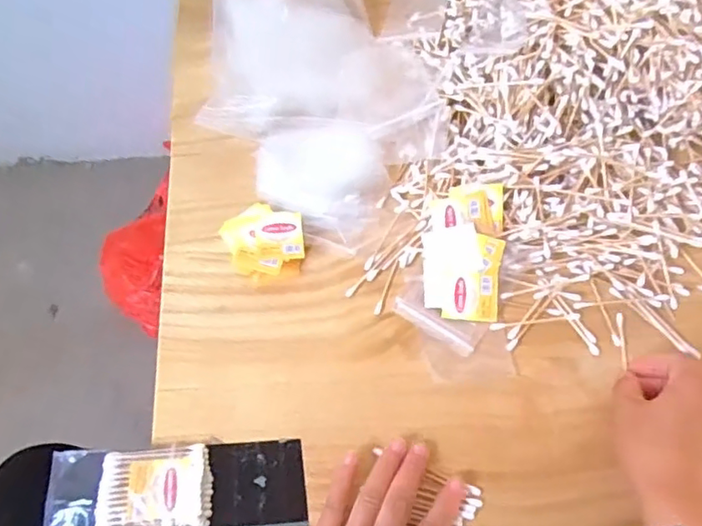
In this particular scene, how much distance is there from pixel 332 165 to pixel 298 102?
78 millimetres

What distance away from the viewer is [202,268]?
0.490m

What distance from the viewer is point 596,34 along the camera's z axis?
52.1 cm

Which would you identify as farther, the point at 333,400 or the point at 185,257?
the point at 185,257

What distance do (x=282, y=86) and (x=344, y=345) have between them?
0.866ft

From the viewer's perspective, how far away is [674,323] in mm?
476

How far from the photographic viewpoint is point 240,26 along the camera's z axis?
1.898 ft

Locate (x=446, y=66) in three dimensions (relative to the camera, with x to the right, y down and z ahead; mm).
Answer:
(89, -187, 558)

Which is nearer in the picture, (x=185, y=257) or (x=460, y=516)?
(x=460, y=516)

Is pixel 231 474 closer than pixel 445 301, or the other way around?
pixel 231 474

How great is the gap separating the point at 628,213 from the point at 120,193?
3.138 ft

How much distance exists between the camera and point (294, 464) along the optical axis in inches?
16.55

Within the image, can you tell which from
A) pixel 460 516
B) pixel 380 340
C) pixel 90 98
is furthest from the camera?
pixel 90 98

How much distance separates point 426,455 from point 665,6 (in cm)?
43.8

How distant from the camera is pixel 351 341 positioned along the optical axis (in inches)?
18.16

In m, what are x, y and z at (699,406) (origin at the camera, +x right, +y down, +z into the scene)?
(0.224, 0.093, 0.389)

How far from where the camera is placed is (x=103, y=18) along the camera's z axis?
1241mm

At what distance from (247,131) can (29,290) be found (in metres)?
0.764

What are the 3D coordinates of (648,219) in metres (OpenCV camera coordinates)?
(0.246, -0.036, 0.499)

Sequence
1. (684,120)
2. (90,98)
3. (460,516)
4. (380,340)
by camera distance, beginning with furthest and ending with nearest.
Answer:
(90,98)
(684,120)
(380,340)
(460,516)

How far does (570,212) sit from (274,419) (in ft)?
0.975

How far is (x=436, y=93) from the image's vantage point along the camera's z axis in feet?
1.796

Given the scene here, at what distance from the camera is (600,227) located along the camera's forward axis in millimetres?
498
